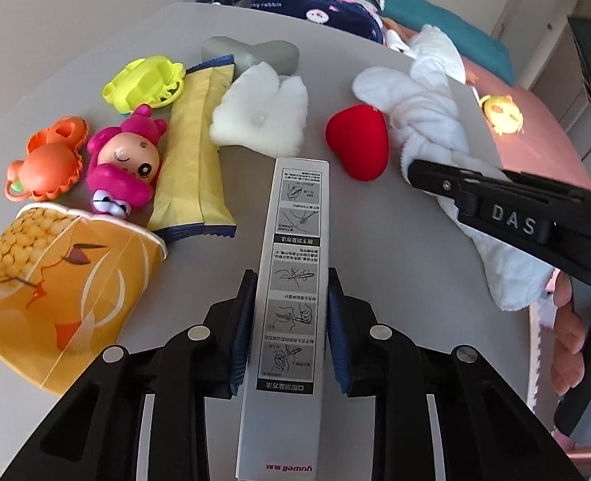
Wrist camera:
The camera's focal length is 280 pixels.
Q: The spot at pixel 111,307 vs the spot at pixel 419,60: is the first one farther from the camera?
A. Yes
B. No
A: B. No
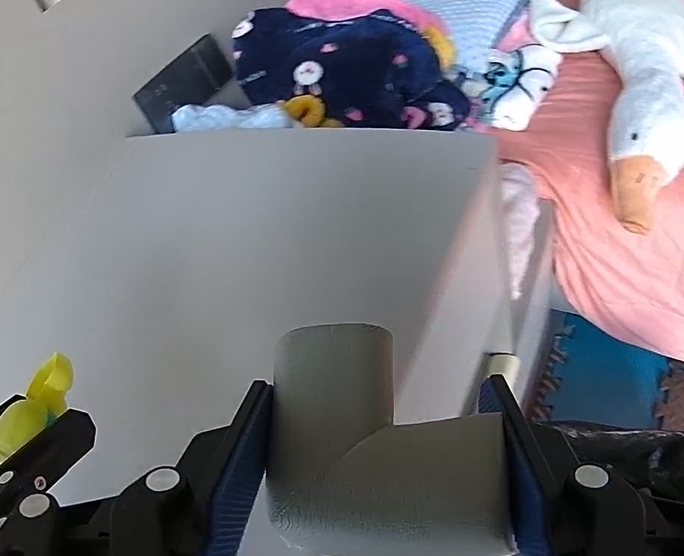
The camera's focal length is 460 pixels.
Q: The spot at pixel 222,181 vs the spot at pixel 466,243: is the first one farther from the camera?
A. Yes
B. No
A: A. Yes
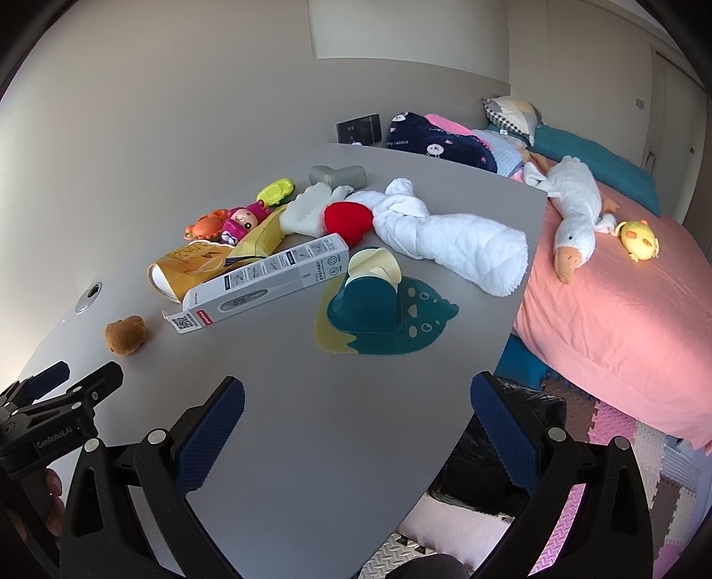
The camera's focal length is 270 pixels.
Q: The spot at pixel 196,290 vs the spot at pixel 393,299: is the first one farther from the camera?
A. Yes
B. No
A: A. Yes
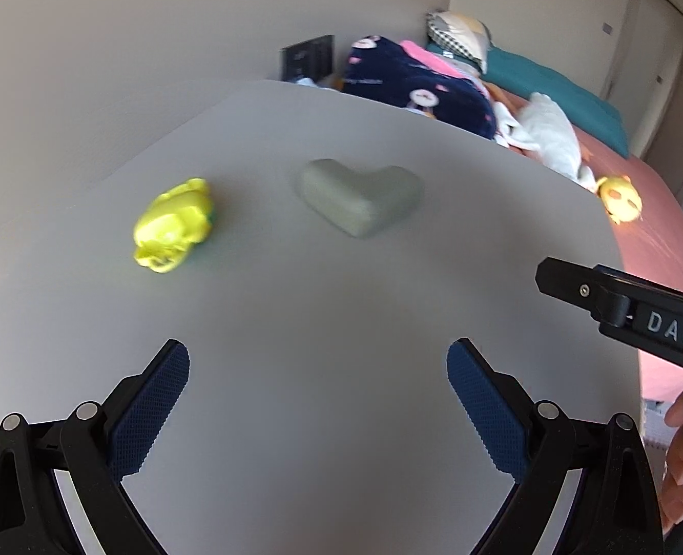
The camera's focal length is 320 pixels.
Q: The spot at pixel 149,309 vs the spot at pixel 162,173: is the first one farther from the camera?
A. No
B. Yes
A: A. No
